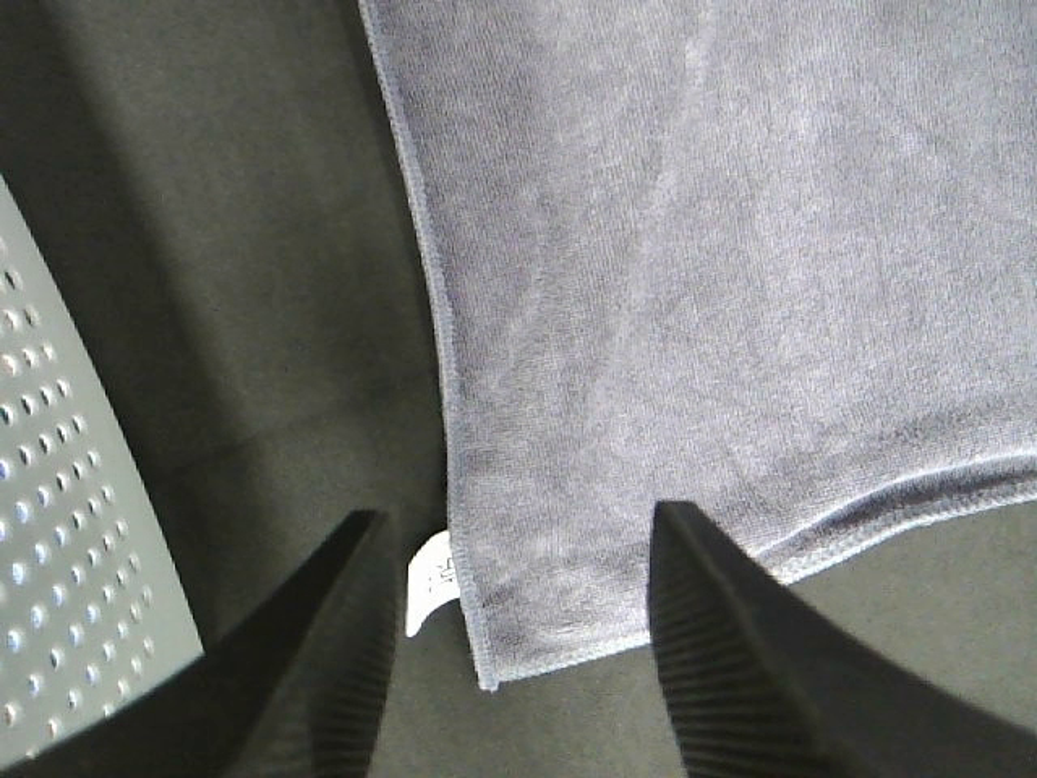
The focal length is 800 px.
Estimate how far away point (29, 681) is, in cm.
16.9
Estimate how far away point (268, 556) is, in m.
0.264
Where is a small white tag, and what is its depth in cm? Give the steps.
Pixel: (430, 571)
Edges: (409, 582), (458, 585)
Size in the image = √((458 - 409)² + (585 - 582)²) = 49 px
Physical size ≈ 1.6 cm
Depth = focal length × physical size / size in the image = 800 × 1.6 / 49 = 26.1 cm
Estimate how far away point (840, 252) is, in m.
0.268
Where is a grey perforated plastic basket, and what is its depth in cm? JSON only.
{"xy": [99, 624], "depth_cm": 20.2}
